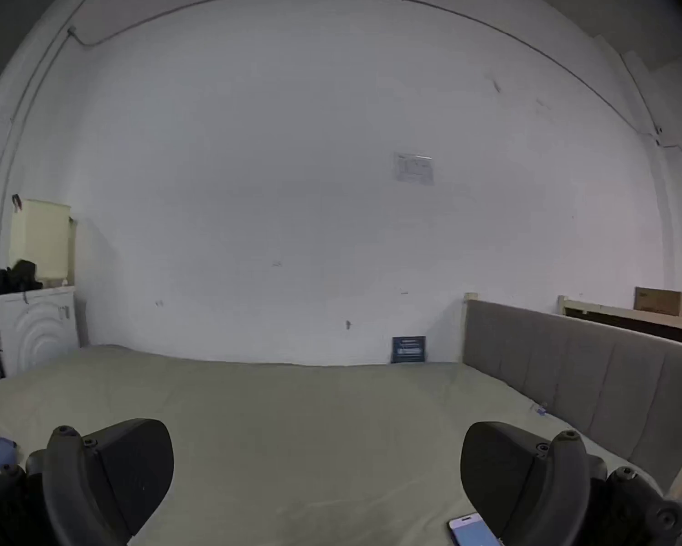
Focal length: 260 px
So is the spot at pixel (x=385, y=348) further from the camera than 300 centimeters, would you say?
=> No
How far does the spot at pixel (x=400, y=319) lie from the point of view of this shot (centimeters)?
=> Approx. 122.5 centimeters
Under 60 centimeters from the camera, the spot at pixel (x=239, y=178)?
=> No
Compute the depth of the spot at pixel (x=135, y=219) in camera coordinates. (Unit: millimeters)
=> Approx. 1091 millimeters
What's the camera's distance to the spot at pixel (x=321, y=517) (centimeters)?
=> Approx. 30.0 centimeters
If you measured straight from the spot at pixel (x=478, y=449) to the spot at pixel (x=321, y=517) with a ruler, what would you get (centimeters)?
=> Approx. 42.3 centimeters
